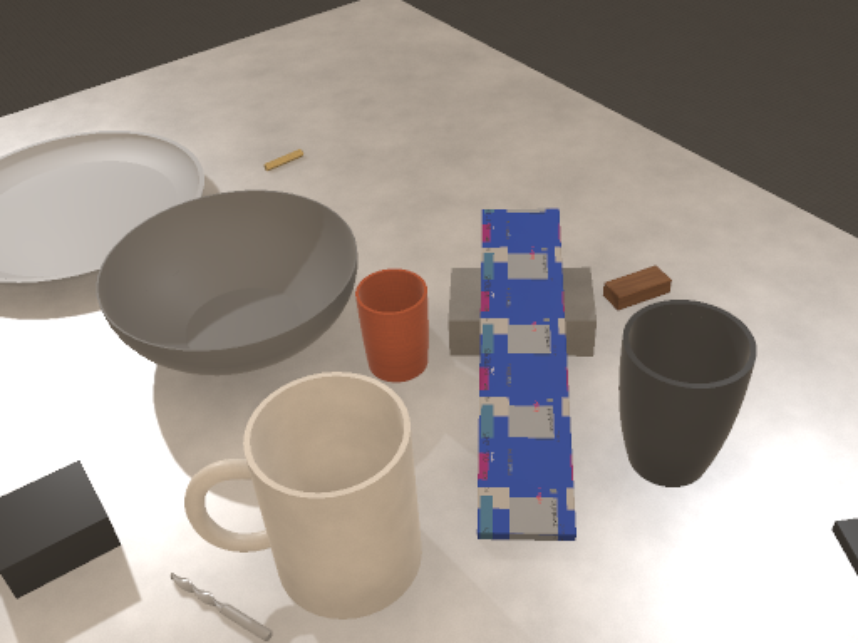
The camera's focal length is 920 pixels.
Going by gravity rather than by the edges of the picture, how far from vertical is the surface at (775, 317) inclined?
about 90 degrees
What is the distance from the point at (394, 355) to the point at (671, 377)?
about 7 inches
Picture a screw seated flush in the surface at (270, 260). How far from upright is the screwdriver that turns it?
about 36 degrees
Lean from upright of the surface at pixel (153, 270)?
about 39 degrees
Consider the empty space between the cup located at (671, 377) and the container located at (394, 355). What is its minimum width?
about 5 inches
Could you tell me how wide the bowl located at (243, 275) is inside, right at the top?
about 7 inches
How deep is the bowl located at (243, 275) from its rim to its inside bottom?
about 2 inches
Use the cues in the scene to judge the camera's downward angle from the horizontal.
about 41 degrees
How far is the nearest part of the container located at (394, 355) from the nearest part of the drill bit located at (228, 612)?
about 7 inches
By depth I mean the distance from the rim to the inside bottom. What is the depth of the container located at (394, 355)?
about 2 inches
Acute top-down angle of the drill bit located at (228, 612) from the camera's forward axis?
about 55 degrees
